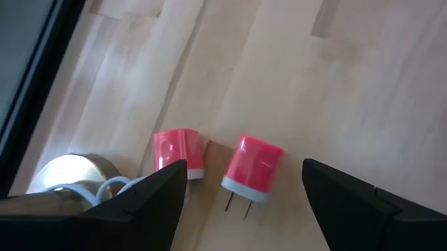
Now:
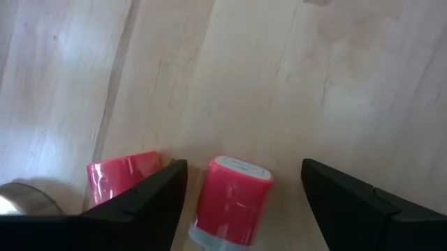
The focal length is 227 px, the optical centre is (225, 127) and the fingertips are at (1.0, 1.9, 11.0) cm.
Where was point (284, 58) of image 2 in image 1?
[297, 71]
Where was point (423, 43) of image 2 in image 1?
[395, 64]
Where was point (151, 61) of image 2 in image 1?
[202, 70]
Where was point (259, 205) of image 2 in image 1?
[274, 166]
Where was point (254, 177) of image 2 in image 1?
[272, 145]
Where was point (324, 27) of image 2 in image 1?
[325, 52]
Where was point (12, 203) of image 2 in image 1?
[93, 164]
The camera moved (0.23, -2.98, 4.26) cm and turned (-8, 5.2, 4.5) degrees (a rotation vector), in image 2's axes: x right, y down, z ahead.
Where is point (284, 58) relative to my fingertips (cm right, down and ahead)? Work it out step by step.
Same point in image 1: (297, 71)
Lens distortion: small
Corrected for the turn = (297, 71) rotated by (8, -5.2, -4.5) degrees = (272, 33)
Disparity in y = 33 - 58 = -25 px
Pixels from centre = 33 - 127 = -94 px
Depth = (focal length * move down - pixels from centre * move ahead) / disparity = (227 * (-2.98) - (-94) * 4.26) / (-25) = (-676.46 - (-400.44)) / (-25) = -276.02 / (-25) = 11.0 cm
Right of the camera = (x - centre x) * depth / focal length = (284 - 225) * 11.0 / 227 = 2.9 cm
Down from the camera = (y - centre y) * depth / focal length = (58 - 127) * 11.0 / 227 = -3.3 cm
Offset = (right, down, depth) - fingertips = (2.9, -3.3, 11.0) - (1.0, 1.9, 11.0) = (1.9, -5.2, 0.0) cm
Would closing now pinch that exact spot? no
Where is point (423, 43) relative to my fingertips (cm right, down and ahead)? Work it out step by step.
Same point in image 1: (395, 64)
Lens distortion: small
Corrected for the turn = (395, 64) rotated by (8, -5.2, -4.5) degrees = (366, 21)
Disparity in x = 366 - 423 = -57 px
Pixels from centre = 366 - 225 = 141 px
Depth = (focal length * move right - pixels from centre * move ahead) / disparity = (227 * 0.23 - 141 * 4.26) / (-57) = (52.21 - 600.66) / (-57) = -548.45 / (-57) = 9.6 cm
Right of the camera = (x - centre x) * depth / focal length = (423 - 225) * 9.6 / 227 = 8.4 cm
Down from the camera = (y - centre y) * depth / focal length = (43 - 127) * 9.6 / 227 = -3.6 cm
Offset = (right, down, depth) - fingertips = (8.4, -3.6, 9.6) - (1.0, 1.9, 11.0) = (7.4, -5.5, -1.4) cm
Would closing now pinch that exact spot? no
